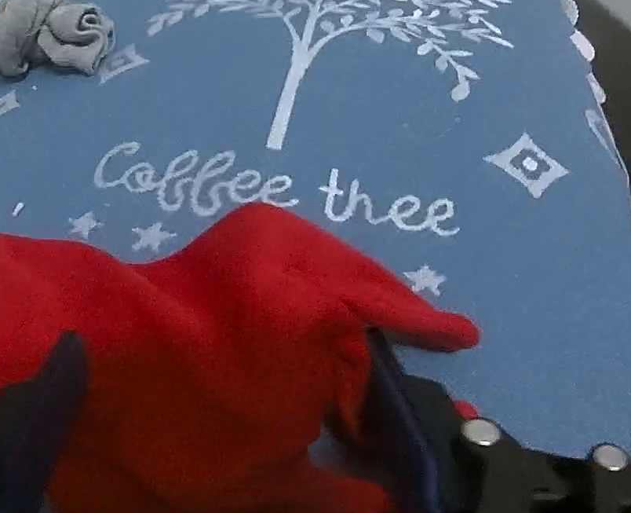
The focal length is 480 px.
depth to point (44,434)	7.5 cm
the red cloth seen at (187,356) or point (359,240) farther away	Point (359,240)
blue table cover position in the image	(377,113)
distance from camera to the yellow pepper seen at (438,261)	No yellow pepper in this image
